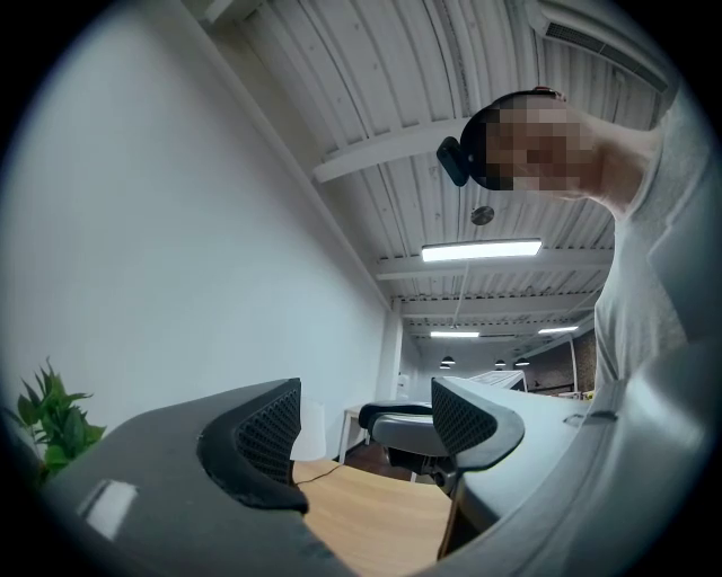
**Question:** How much deeper does the surface at (520,262) sit in the image than the surface at (236,331)?
**Answer:** 0.84 m

**Question:** So how far away from us is the surface at (319,388) in this picture?
**Answer:** 1.41 m

**Question:** How far apart, point to point, are the surface at (480,357) and the surface at (500,360)?
**Answer:** 0.59 m

**Question:** What's farther from the viewpoint: the surface at (319,387) or the surface at (480,357)?
**Answer:** the surface at (480,357)

**Question:** What's the distance from my viewpoint to the surface at (500,360)?
**Answer:** 3.47 m

**Question:** Could you work out the distance between the surface at (319,388) and the surface at (355,322)?
**Answer:** 0.88 m

**Question:** Distance from the surface at (236,331) to the surface at (319,387)?
**Answer:** 0.94 m

**Question:** How far does the camera sit from the surface at (355,322)?
**Answer:** 2.07 m

